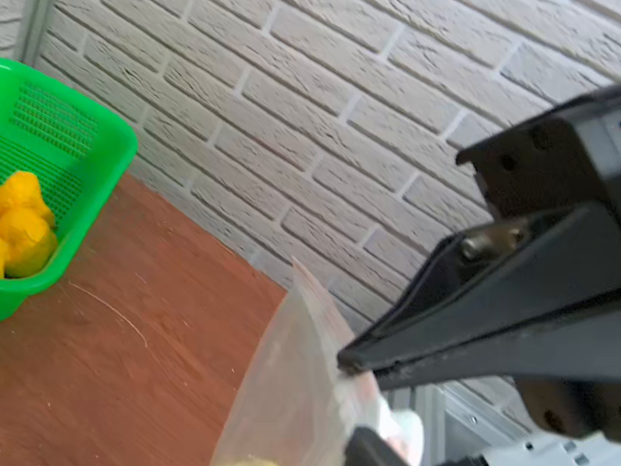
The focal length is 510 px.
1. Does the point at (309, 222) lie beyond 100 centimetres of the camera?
No
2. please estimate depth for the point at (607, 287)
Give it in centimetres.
It's about 17.5 centimetres away.
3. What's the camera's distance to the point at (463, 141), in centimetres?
Roughly 70.0 centimetres from the viewpoint.
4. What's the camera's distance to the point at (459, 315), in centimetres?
I'd say 17.1 centimetres.
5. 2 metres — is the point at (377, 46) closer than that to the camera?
Yes
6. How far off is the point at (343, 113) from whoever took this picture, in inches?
About 28.0 inches.
